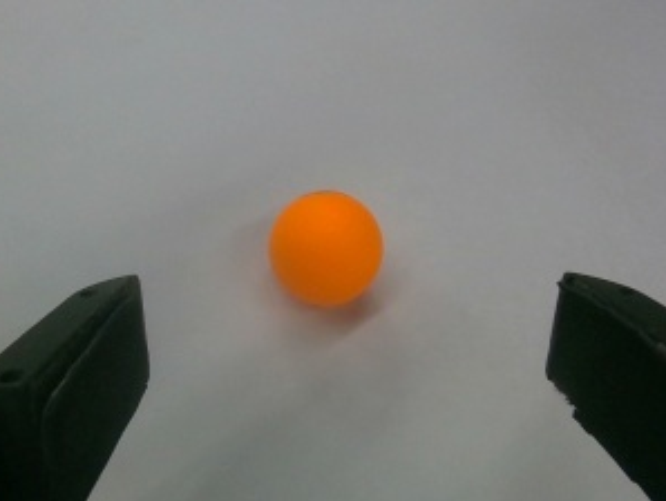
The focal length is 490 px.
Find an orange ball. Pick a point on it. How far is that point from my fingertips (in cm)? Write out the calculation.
Where the fingertips would meet: at (341, 300), depth ≈ 11.4 cm
Orange ball: at (327, 233), depth ≈ 15.5 cm
Ahead = object depth - fingertip depth = 15.5 - 11.4 = 4.1 cm
Right of the fingertips ≈ -0.1 cm
Down from the fingertips ≈ -1.9 cm
Distance = sqrt(ahead^2 + right^2 + down^2) = sqrt(4.1^2 + (-0.1)^2 + (-1.9)^2) = 4.5 cm
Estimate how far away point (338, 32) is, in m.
0.28
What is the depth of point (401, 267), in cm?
19.5
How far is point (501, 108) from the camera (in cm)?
26.1
